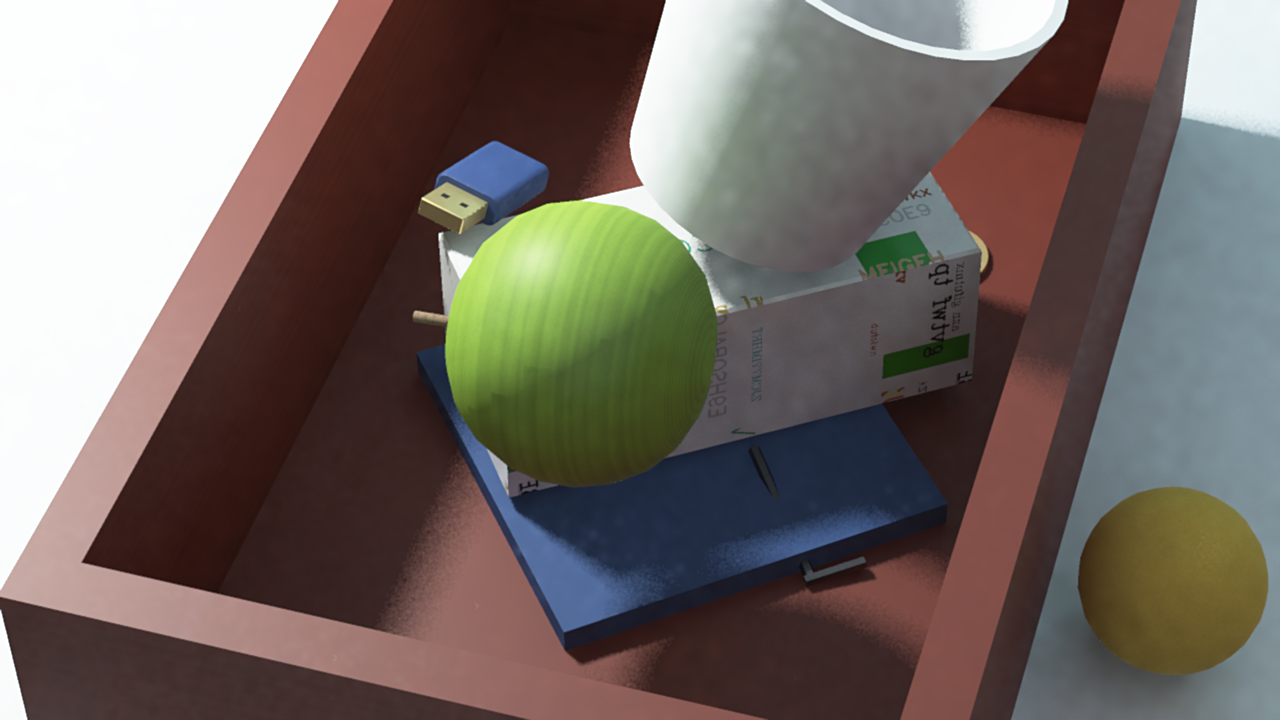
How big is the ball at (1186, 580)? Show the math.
True size ≈ 4.2 cm
Opposite edges: (1078, 580), (1267, 580)
Size in the image = 1267 - 1078 = 189 px
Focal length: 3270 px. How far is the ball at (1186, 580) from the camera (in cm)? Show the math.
Depth = focal length × true size / size in the image = 3270 × 4.2 / 189 = 72.7 cm
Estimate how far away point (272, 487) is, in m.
0.793
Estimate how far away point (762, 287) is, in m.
0.766
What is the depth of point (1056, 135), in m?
0.877
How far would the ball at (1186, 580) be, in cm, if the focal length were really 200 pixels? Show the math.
Depth = focal length × true size / size in the image = 200 × 4.2 / 189 = 4.4 cm
